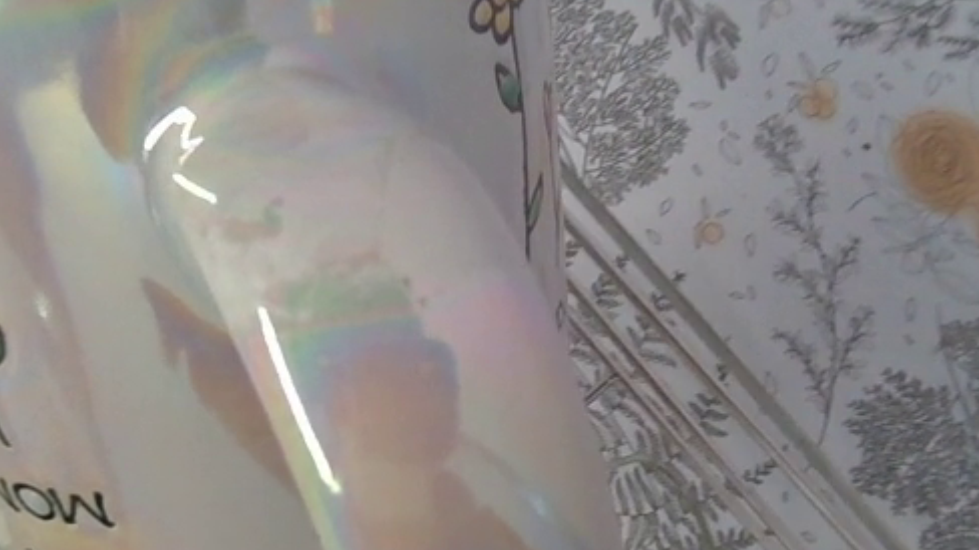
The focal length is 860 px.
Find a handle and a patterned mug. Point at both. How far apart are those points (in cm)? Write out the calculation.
Handle: at (325, 211), depth ~ 6.2 cm
Patterned mug: at (143, 77), depth ~ 7.0 cm
Offset in the image plane ~ 2.1 cm
Depth offset = 7.0 - 6.2 = 0.8 cm
Total distance = sqrt(offset in the image plane**2 + depth offset**2) = sqrt(2.1**2 + 0.8**2) = 2.2 cm
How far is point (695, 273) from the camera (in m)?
0.312
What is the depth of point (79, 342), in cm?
8.0
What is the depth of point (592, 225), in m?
0.313
